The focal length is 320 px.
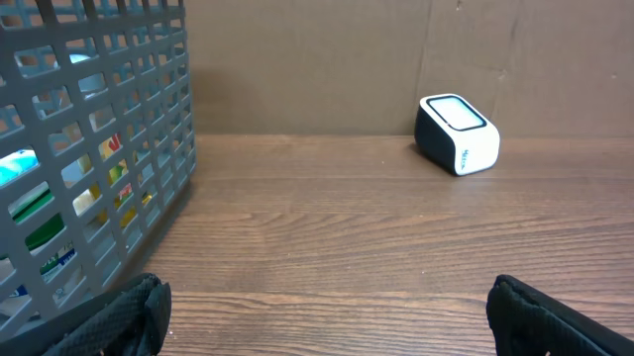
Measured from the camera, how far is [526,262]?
0.33 metres

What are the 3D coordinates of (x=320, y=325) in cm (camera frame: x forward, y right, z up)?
(27.0, 0.2, -12.4)

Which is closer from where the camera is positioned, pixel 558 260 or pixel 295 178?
pixel 558 260

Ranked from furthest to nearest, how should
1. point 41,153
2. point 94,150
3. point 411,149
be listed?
point 411,149
point 94,150
point 41,153

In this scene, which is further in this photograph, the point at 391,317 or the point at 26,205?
the point at 391,317

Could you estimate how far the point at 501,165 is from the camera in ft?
1.69

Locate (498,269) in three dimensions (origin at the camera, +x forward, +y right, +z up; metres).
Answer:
(0.324, 0.183, -0.092)

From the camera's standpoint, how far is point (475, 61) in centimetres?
55.7

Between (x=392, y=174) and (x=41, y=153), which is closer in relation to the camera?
(x=41, y=153)

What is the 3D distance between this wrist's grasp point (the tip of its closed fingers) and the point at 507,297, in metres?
0.05

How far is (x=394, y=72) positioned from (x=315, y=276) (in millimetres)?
408

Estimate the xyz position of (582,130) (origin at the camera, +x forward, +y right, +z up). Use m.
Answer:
(0.611, 0.508, 0.094)

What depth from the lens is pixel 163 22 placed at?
1.006ft

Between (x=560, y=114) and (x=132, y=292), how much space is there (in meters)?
0.74

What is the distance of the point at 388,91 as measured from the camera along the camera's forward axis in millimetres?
589

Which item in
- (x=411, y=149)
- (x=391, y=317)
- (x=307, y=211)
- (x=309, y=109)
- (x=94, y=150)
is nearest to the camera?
(x=94, y=150)

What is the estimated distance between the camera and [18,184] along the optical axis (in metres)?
0.17

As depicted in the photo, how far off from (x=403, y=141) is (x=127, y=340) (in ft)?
1.86

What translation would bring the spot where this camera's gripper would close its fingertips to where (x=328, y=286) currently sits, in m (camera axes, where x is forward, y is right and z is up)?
(0.212, 0.011, -0.069)

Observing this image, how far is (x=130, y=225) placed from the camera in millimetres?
273

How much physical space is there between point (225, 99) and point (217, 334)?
45.4cm

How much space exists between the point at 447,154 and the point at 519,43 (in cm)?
25.0

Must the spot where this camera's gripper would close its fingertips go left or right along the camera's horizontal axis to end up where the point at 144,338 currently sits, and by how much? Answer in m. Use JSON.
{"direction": "left", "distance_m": 0.046}

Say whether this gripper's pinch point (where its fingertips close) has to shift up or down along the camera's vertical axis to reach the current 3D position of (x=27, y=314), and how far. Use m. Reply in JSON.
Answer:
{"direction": "down", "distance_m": 0.042}

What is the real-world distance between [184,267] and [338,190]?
21.9 centimetres

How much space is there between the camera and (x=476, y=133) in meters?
0.47

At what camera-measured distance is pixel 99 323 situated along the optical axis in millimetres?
69
